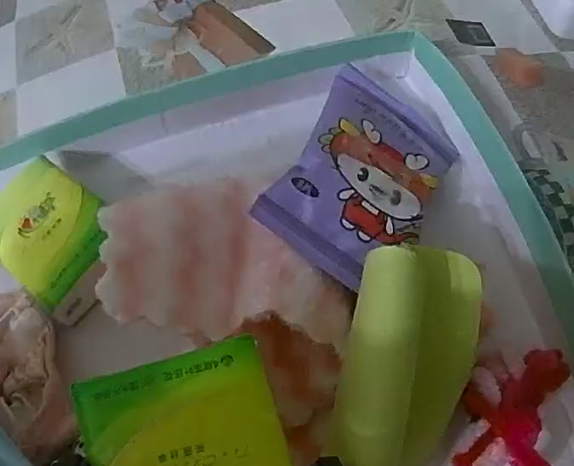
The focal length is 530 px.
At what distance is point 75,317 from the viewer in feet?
0.63

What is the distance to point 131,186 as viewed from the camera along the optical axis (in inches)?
8.89

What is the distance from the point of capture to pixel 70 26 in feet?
0.94

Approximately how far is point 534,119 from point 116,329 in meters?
0.22

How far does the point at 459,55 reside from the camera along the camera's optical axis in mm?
262

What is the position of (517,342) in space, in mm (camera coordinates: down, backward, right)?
(39, -190, 92)

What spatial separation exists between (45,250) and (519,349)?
0.19m

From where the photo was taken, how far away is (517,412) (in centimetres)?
15.7

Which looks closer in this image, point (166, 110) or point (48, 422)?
point (48, 422)

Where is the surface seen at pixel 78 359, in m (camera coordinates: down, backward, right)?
(0.049, -0.190, -0.082)

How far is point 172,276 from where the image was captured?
0.492 feet

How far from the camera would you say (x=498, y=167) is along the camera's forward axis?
8.06 inches

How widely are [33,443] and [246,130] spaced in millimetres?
160

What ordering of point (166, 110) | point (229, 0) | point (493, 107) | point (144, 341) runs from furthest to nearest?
point (229, 0)
point (493, 107)
point (166, 110)
point (144, 341)

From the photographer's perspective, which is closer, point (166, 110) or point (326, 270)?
point (326, 270)

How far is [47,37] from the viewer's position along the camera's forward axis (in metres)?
0.28

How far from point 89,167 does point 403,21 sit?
0.18 m

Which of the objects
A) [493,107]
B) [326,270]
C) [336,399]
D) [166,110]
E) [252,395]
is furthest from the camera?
[493,107]

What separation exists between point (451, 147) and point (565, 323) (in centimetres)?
9.0

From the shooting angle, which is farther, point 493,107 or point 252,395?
point 493,107

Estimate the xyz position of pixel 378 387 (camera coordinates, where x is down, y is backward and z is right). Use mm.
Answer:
(40, -133, 25)

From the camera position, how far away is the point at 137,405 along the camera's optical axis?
109mm

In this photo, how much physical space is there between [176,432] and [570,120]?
249 mm
